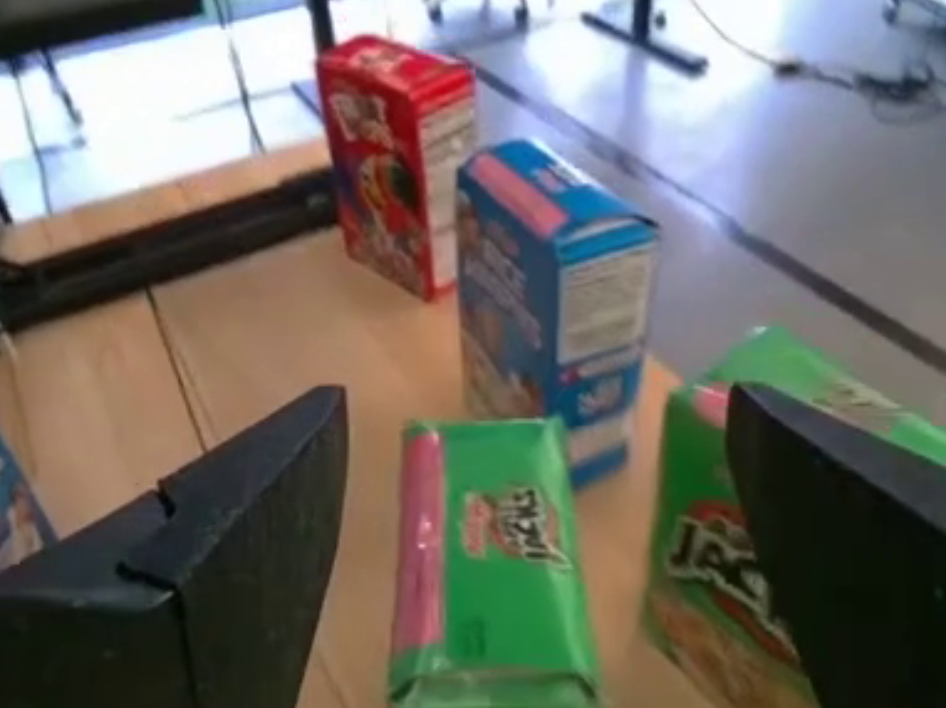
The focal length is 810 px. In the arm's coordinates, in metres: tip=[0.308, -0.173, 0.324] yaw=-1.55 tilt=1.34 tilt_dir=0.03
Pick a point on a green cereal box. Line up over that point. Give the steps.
Green cereal box: at (491, 637)
Spot straight below the gripper: (543, 673)
Offset right in the image ≈ -0.009 m
Offset up in the image ≈ 0.006 m
Image right, in the arm's axes = (cos(yaw), sin(yaw)) = (cos(-1.55), sin(-1.55)) = (0.021, -1.000)
Image up, in the arm's axes = (-sin(yaw), cos(yaw)) = (1.000, 0.021)
Move = offset right * image right + offset up * image up = -0.009 * (0.021, -1.000) + 0.006 * (1.000, 0.021) = (0.006, 0.009) m
Target = tip + move = (0.308, -0.173) + (0.006, 0.009) = (0.314, -0.164) m
Distance to move = sqrt(0.006^2 + 0.009^2) = 0.011 m
Lined up before moving (within 0.02 m)? 0.011 < 0.02, so yes
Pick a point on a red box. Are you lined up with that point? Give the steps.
Red box: at (397, 92)
Spot straight below the gripper: (543, 673)
Offset right in the image ≈ -0.048 m
Offset up in the image ≈ 0.272 m
Image right, in the arm's axes = (cos(yaw), sin(yaw)) = (cos(-1.55), sin(-1.55)) = (0.021, -1.000)
Image up, in the arm's axes = (-sin(yaw), cos(yaw)) = (1.000, 0.021)
Move = offset right * image right + offset up * image up = -0.048 * (0.021, -1.000) + 0.272 * (1.000, 0.021) = (0.271, 0.054) m
Target = tip + move = (0.308, -0.173) + (0.271, 0.054) = (0.579, -0.119) m
Distance to move = sqrt(0.271^2 + 0.054^2) = 0.276 m
Lined up (within 0.02 m)? 0.276 >= 0.02, so no
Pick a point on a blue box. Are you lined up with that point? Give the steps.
Blue box: at (558, 248)
Spot straight below the gripper: (543, 673)
Offset right in the image ≈ 0.014 m
Offset up in the image ≈ 0.136 m
Image right, in the arm's axes = (cos(yaw), sin(yaw)) = (cos(-1.55), sin(-1.55)) = (0.021, -1.000)
Image up, in the arm's axes = (-sin(yaw), cos(yaw)) = (1.000, 0.021)
Move = offset right * image right + offset up * image up = 0.014 * (0.021, -1.000) + 0.136 * (1.000, 0.021) = (0.136, -0.011) m
Target = tip + move = (0.308, -0.173) + (0.136, -0.011) = (0.444, -0.184) m
Distance to move = sqrt(0.136^2 + (-0.011)^2) = 0.136 m
Lined up (within 0.02 m)? 0.136 >= 0.02, so no
